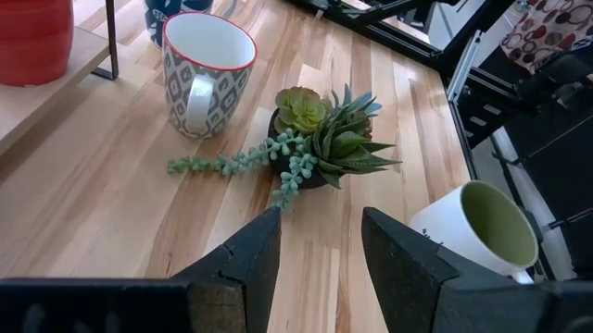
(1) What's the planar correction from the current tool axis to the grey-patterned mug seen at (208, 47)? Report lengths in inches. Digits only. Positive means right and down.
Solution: -4.1, -2.7
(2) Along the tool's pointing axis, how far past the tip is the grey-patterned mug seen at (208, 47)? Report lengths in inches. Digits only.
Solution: 9.2
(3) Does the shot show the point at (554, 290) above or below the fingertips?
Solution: below
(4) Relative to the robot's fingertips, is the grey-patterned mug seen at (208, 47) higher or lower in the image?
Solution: higher
